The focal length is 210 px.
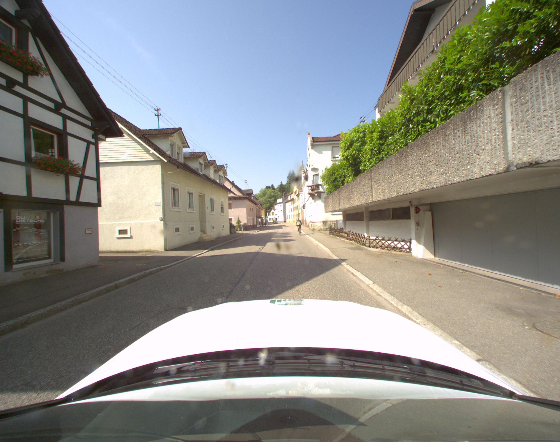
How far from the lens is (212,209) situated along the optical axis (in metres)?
20.3

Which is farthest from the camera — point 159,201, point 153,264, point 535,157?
point 159,201

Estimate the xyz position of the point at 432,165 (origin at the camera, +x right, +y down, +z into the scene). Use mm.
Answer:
(3440, -1242, 4841)

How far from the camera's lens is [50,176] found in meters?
6.72

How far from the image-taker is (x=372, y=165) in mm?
8660

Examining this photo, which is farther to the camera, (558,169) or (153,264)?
(153,264)

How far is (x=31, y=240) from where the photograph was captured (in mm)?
7818

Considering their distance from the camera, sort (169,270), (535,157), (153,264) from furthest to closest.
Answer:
(153,264), (169,270), (535,157)

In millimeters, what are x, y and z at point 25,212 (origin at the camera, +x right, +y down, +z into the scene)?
(-7647, -216, 6208)

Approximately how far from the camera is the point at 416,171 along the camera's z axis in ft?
17.8

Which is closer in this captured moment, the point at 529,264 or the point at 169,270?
the point at 529,264

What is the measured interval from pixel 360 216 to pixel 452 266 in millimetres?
8454

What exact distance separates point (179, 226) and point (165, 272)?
696 centimetres

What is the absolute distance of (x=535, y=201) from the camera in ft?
15.3

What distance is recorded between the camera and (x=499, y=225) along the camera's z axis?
5.48 metres

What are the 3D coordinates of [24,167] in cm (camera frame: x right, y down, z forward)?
(-752, -149, 608)

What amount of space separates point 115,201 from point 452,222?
16352 millimetres

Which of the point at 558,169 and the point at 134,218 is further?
the point at 134,218

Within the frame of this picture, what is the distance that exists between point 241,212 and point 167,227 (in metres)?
23.7

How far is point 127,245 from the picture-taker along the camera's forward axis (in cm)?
1215

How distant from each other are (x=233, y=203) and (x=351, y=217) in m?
23.8

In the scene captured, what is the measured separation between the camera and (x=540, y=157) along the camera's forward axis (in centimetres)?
281

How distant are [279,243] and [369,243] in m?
6.05
